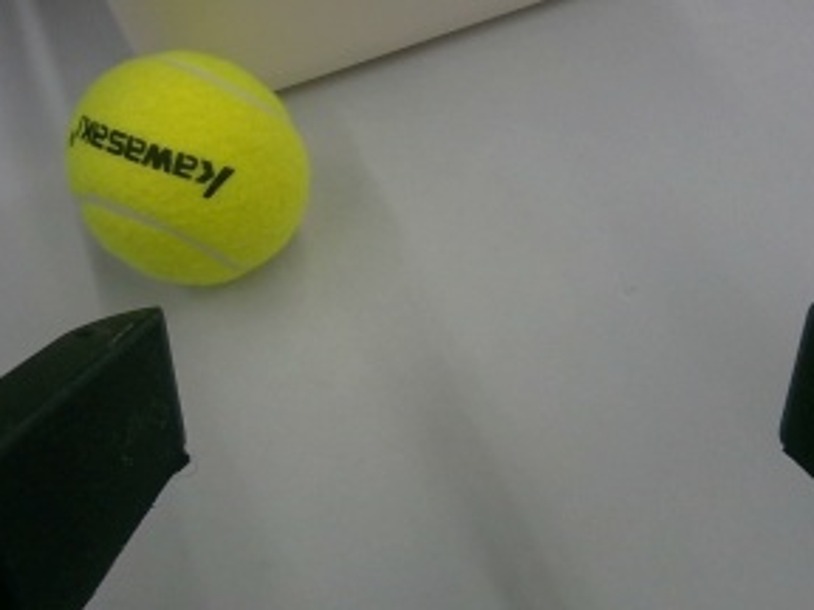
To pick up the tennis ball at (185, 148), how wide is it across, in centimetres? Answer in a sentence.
The estimated width of the tennis ball at (185, 148) is 6.3 cm.
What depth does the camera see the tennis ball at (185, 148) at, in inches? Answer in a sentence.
Relative to the camera, the tennis ball at (185, 148) sits at a depth of 6.1 in.
